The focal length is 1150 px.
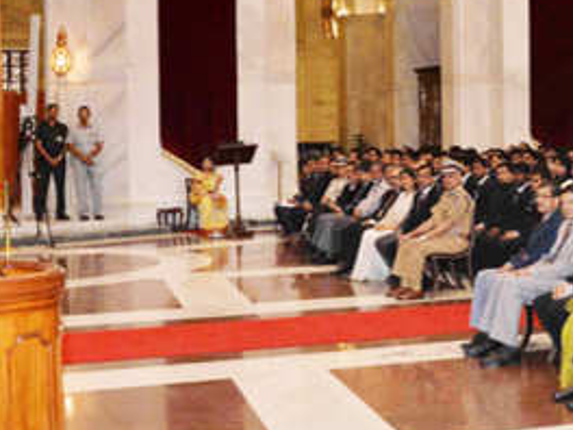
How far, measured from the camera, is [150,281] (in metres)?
11.8

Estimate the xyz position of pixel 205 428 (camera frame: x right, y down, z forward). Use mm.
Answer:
(-423, 1132, 6218)

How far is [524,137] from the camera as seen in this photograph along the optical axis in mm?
18598

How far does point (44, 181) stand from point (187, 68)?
2.72 meters

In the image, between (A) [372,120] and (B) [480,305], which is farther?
(A) [372,120]

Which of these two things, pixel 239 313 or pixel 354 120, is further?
pixel 354 120

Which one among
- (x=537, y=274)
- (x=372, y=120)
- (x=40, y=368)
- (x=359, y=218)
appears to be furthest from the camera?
(x=372, y=120)

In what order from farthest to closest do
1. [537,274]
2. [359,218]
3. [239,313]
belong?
[359,218], [239,313], [537,274]

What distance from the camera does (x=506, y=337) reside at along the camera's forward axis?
7.65m

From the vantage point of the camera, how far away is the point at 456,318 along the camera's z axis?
9341 mm

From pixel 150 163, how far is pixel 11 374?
12992 mm

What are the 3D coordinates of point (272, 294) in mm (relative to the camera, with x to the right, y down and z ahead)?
(-124, 741, 10895)

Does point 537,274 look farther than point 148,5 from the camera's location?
No

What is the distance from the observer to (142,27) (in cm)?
1671

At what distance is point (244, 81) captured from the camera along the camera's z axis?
17461mm

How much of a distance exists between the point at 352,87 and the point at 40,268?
2024 centimetres

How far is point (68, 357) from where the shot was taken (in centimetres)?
821

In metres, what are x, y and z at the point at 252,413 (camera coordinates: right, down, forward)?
(-0.18, 1.11, 6.50)

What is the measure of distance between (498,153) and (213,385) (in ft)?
23.4

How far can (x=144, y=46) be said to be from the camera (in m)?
16.7

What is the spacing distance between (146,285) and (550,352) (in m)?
4.84

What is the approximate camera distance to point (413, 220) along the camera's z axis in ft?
37.6

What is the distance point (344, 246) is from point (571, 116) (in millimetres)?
7669
